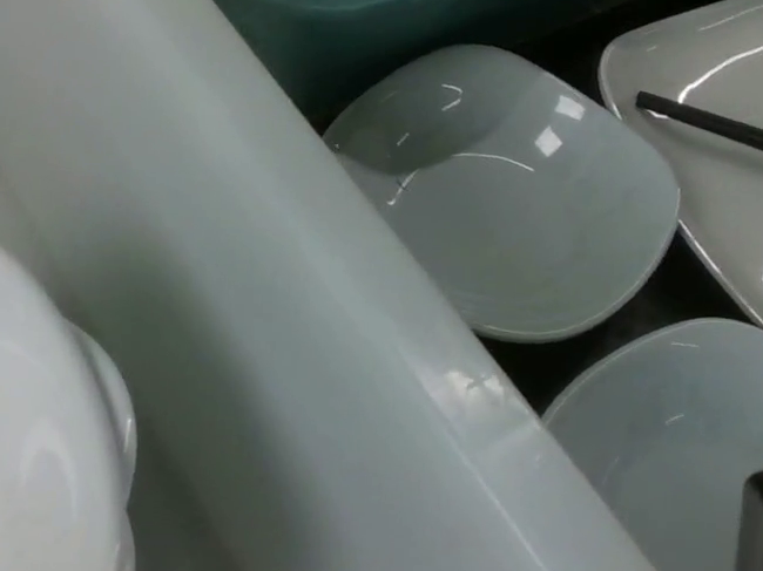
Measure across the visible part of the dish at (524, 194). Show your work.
True size ~ 12.6 cm
Edges: (419, 59), (618, 307)
Size in the image = sqrt((618 - 419)**2 + (307 - 59)**2) = 318 px
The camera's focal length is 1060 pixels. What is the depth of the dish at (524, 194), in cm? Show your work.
Distance from the camera = focal length * true size / size in the image = 1060 * 12.6 / 318 = 42.0 cm
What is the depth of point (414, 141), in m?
0.419
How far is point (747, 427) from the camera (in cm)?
37.3
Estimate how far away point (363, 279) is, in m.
0.218
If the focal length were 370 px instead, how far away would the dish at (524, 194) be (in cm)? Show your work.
Distance from the camera = focal length * true size / size in the image = 370 * 12.6 / 318 = 14.7 cm
